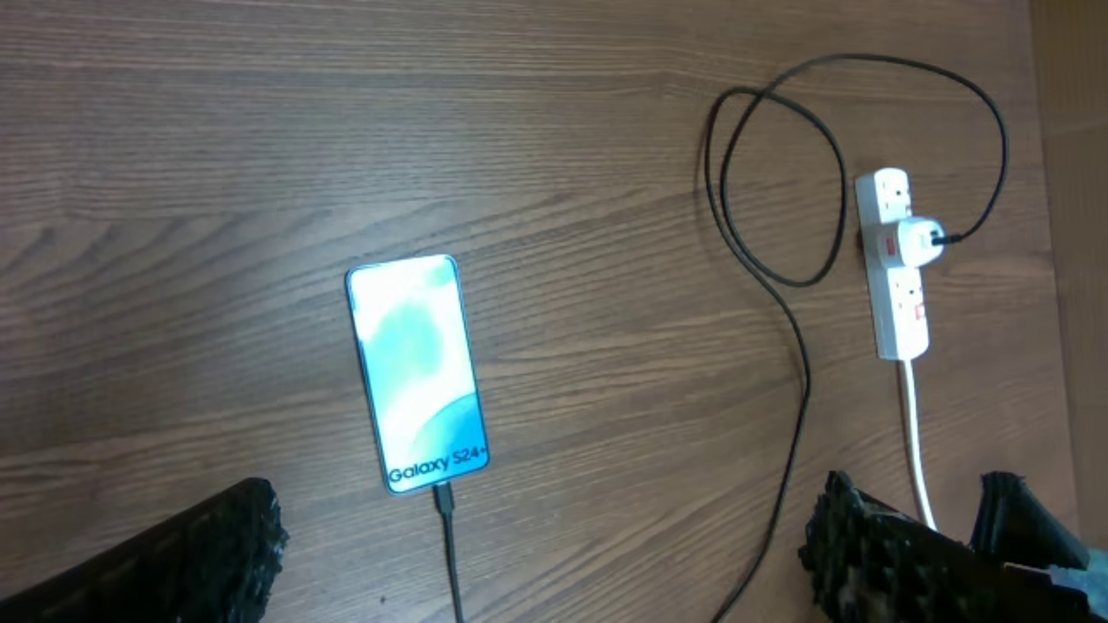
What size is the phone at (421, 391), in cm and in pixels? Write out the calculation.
Real size: about 15.6 cm
Edge pixels: (399, 261), (437, 482)
Size in the image = sqrt((437 - 399)^2 + (482 - 261)^2) = 224 px
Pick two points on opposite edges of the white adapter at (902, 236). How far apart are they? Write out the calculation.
Real size: about 20.6 cm
Edge pixels: (893, 169), (918, 356)
Size in the image = sqrt((918 - 893)^2 + (356 - 169)^2) = 189 px
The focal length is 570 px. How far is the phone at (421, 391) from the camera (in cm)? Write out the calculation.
Depth = focal length * real size / size in the image = 570 * 15.6 / 224 = 39.7 cm
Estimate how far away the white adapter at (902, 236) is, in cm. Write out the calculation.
Depth = focal length * real size / size in the image = 570 * 20.6 / 189 = 62.1 cm
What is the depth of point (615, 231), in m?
0.47
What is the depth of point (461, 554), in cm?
41.2
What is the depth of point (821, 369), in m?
0.58
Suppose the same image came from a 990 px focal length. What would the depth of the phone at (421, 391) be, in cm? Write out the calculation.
Depth = focal length * real size / size in the image = 990 * 15.6 / 224 = 68.9 cm
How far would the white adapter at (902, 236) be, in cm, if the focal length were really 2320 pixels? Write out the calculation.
Depth = focal length * real size / size in the image = 2320 * 20.6 / 189 = 252.9 cm
